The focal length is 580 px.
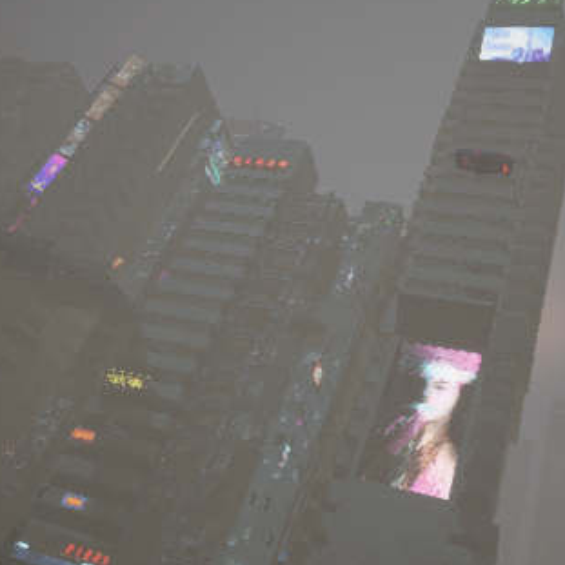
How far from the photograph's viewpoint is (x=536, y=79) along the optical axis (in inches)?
2742

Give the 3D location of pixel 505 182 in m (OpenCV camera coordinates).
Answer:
(23.97, -10.61, 60.66)

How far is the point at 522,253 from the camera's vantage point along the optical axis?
61.3 m

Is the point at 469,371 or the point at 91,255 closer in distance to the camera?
the point at 469,371

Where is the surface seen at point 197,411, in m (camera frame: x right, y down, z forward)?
(-8.20, 13.06, 59.00)

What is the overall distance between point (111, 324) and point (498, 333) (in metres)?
41.8

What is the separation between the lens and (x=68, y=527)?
171 feet

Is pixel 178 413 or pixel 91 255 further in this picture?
pixel 91 255

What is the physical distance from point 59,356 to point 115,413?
78.2 feet

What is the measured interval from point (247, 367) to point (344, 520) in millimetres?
18429

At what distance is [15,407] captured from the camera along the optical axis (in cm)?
7359

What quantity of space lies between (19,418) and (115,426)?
74.0 feet

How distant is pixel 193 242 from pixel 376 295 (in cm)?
2185

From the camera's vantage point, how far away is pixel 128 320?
213 feet

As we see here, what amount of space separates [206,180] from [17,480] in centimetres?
4083

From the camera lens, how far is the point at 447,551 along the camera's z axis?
44.7 meters

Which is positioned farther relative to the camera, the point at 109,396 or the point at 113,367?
the point at 113,367

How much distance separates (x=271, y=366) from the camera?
59835mm

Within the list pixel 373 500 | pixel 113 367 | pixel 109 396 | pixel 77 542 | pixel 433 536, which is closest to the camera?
pixel 433 536

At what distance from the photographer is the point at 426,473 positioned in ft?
213

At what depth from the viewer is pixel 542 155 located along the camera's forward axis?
2767 inches

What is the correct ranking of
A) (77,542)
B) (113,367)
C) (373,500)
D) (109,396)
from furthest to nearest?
1. (113,367)
2. (109,396)
3. (77,542)
4. (373,500)

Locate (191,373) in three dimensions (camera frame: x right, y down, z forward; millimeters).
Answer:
(-8554, 9142, 58587)
